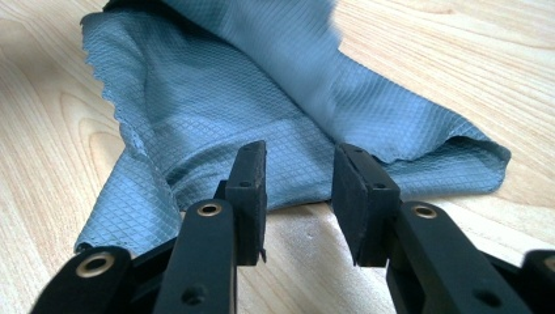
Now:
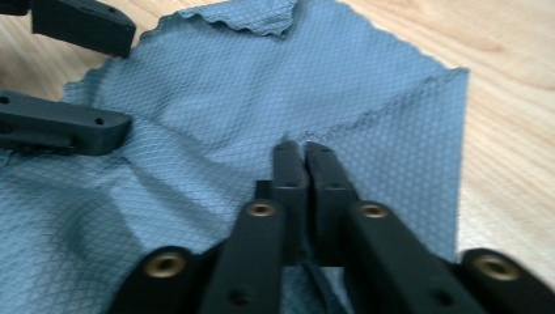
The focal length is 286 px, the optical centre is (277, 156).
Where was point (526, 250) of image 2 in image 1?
[418, 84]
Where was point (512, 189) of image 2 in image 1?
[411, 58]
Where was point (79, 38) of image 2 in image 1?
moved
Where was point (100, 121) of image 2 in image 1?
moved
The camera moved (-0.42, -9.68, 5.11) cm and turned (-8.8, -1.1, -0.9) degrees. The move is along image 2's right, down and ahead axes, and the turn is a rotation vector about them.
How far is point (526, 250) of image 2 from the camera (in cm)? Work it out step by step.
In image 1: (418, 84)
Lens distortion: small
With the camera's turn undone = (418, 84) rotated by (8.8, 1.1, 0.9) degrees = (434, 36)
Parallax in y = 36 − 250 = -214 px
Pixels from centre = 36 − 156 = -120 px
Depth = (focal length × move down − pixels from centre × move ahead) ÷ parallax = (286 × (-9.68) − (-120) × 5.11) ÷ (-214) = (-2768.48 − (-613.2)) ÷ (-214) = -2155.28 ÷ (-214) = 10.1 cm
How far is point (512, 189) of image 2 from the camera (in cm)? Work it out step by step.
In image 1: (411, 58)
Lens distortion: small
With the camera's turn undone = (411, 58) rotated by (8.8, 1.1, 0.9) degrees = (429, 7)
Parallax in y = 7 − 189 = -182 px
Pixels from centre = 7 − 156 = -149 px
Depth = (focal length × move down − pixels from centre × move ahead) ÷ parallax = (286 × (-9.68) − (-149) × 5.11) ÷ (-182) = (-2768.48 − (-761.39)) ÷ (-182) = -2007.09 ÷ (-182) = 11.0 cm
